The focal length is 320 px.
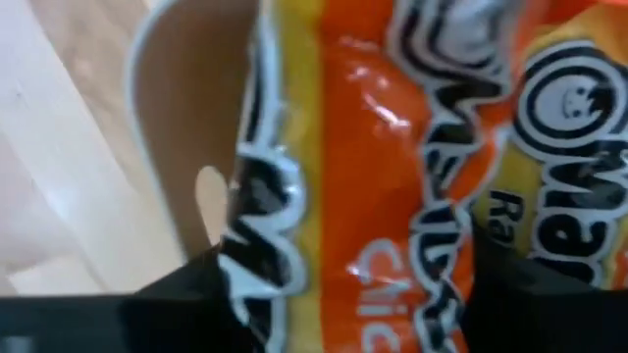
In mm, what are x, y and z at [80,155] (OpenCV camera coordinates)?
(-113, -10, 153)

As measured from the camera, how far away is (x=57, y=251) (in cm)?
16.7

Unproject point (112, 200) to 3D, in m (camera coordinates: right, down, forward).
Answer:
(-0.102, 0.012, 0.159)

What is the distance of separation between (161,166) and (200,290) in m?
0.111

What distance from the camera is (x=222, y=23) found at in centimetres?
13.3

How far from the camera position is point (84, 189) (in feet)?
0.517

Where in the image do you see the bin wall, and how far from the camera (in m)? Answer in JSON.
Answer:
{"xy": [173, 147], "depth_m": 0.149}

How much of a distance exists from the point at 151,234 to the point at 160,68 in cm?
8.3

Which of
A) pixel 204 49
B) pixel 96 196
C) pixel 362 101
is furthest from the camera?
pixel 96 196

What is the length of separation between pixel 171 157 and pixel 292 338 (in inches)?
4.68

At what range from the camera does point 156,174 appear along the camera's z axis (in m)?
0.155

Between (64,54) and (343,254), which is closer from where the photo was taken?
(343,254)

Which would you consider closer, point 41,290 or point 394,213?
point 394,213

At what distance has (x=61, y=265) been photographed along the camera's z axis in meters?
0.170

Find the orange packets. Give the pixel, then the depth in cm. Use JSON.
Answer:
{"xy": [393, 147], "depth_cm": 5.5}

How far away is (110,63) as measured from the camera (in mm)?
141

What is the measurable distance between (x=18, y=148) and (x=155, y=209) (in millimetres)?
70

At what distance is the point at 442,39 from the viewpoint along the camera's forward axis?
5.5cm

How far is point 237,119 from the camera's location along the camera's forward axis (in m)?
0.146
